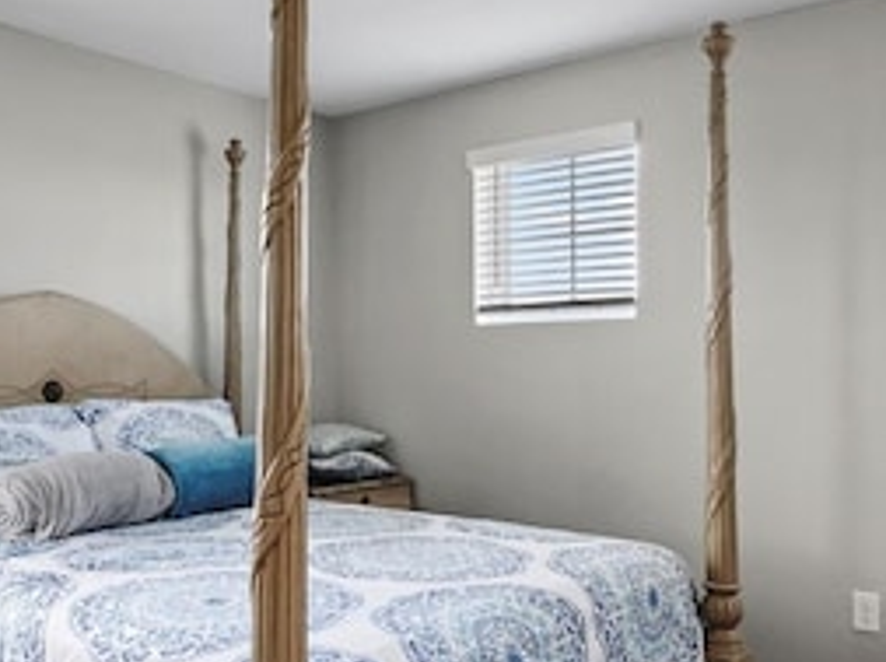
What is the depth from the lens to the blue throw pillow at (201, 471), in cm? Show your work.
Opposite edges: (144, 452), (256, 452)
True size across the line of sight ~ 35.8 cm
Size in pixels = 256 - 144 = 112 px
Focal length ~ 1000 px
Depth = focal length * true size / size in pixels = 1000 * 35.8 / 112 = 319.6 cm
